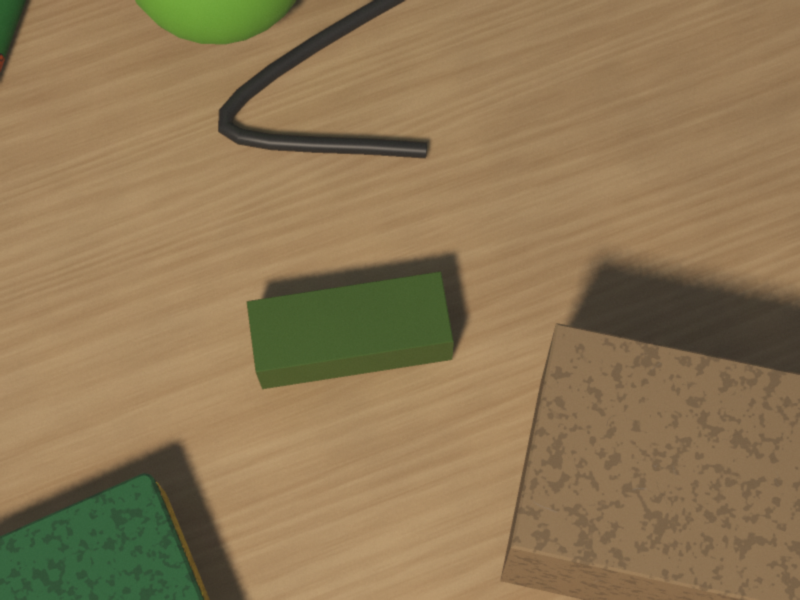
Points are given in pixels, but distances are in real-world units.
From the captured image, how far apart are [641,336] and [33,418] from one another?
8.33 inches

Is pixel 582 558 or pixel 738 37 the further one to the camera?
pixel 738 37

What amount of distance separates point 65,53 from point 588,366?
0.791 ft

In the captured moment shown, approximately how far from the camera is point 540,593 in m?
0.481

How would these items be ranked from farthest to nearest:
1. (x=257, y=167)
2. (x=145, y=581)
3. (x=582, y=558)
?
(x=257, y=167)
(x=145, y=581)
(x=582, y=558)

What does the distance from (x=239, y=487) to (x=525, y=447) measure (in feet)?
0.320

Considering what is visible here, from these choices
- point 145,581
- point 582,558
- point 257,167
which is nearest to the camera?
point 582,558

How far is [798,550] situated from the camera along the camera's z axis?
0.418 m

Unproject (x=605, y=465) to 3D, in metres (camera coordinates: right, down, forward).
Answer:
(0.060, 0.048, 0.427)

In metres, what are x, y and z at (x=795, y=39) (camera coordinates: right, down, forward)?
(0.147, -0.097, 0.546)

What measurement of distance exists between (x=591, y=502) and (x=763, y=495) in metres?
0.050

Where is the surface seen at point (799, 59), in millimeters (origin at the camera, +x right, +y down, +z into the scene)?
(148, -89, 543)

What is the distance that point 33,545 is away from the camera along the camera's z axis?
18.15 inches

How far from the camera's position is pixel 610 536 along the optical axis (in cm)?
42.1

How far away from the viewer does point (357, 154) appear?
20.96 inches

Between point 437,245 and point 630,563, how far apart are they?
0.150m

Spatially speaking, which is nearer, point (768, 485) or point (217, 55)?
point (768, 485)

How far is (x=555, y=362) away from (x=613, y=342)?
19 millimetres

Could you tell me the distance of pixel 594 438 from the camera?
1.411 feet

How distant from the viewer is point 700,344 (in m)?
0.508

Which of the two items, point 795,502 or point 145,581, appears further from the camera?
point 145,581

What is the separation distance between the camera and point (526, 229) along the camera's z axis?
0.523 m

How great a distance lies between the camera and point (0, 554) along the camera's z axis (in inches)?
18.12
